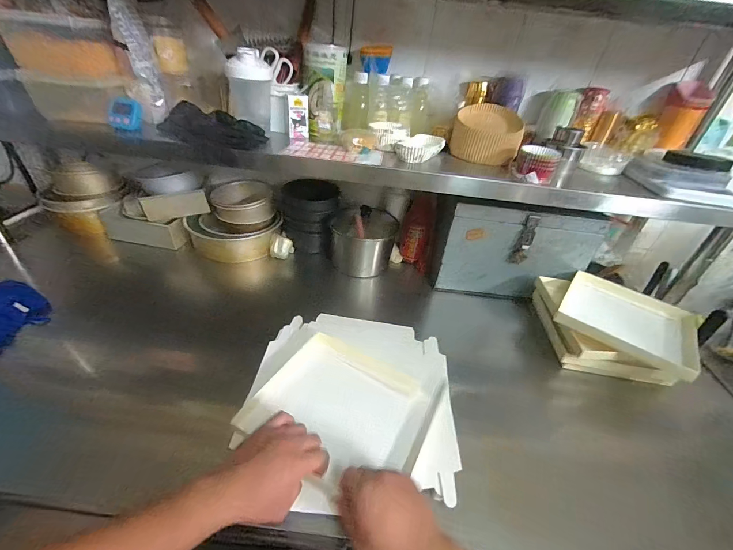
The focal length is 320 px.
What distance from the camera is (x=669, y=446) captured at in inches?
32.93

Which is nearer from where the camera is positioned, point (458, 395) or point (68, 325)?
point (458, 395)

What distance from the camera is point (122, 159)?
91.5 centimetres

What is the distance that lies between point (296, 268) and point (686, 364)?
35.11 inches

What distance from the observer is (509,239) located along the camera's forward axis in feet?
2.47

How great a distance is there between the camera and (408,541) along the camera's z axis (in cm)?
32.9

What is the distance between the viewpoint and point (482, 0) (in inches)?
27.98

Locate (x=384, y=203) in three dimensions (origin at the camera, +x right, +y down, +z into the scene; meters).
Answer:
(0.054, -0.213, 0.965)

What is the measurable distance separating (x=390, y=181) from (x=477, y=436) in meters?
0.79

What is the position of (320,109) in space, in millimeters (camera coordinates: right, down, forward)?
(-107, -384, 745)

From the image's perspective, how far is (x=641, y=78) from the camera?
29.91 inches

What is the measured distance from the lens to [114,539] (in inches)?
12.26

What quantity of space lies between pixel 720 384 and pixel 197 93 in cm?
134.2

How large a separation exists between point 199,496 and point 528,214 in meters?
0.75

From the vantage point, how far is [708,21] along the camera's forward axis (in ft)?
2.26

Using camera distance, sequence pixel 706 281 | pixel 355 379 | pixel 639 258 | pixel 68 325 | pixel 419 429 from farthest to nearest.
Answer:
pixel 68 325 → pixel 639 258 → pixel 706 281 → pixel 355 379 → pixel 419 429

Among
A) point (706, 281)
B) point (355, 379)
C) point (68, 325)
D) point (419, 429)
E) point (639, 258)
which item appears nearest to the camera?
point (419, 429)

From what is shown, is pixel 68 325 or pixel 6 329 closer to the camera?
pixel 6 329

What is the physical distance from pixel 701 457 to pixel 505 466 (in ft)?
1.43

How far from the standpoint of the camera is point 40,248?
98.2 centimetres

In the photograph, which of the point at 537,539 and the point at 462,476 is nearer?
the point at 537,539

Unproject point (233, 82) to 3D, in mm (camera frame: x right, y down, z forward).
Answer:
(-280, -405, 678)

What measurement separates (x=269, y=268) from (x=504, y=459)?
85.4cm
